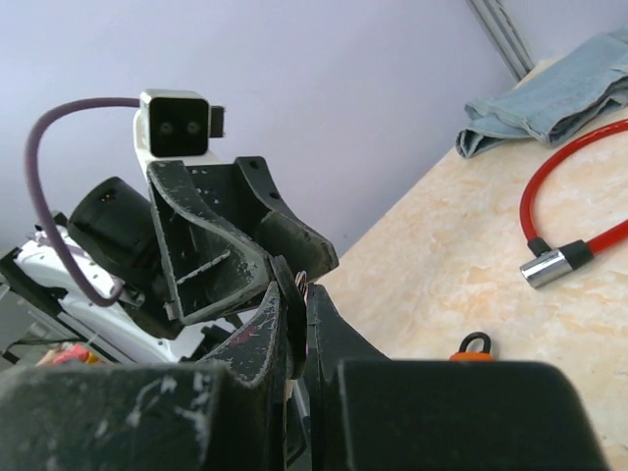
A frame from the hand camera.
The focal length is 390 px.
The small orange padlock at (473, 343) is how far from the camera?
389mm
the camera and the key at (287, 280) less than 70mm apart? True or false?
false
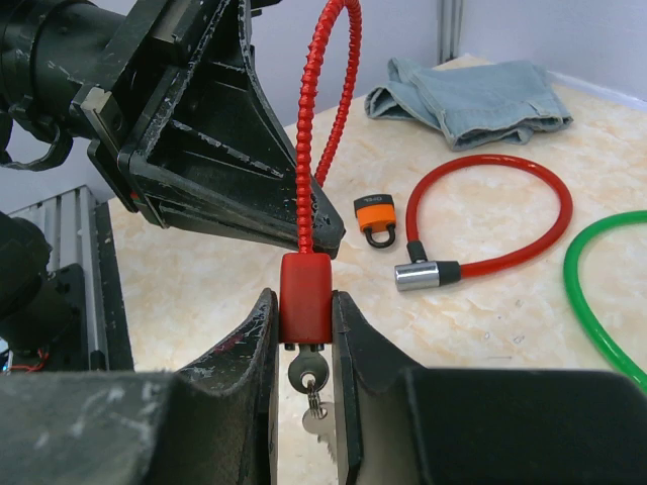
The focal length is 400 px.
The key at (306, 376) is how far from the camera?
136mm
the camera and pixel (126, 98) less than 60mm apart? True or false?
false
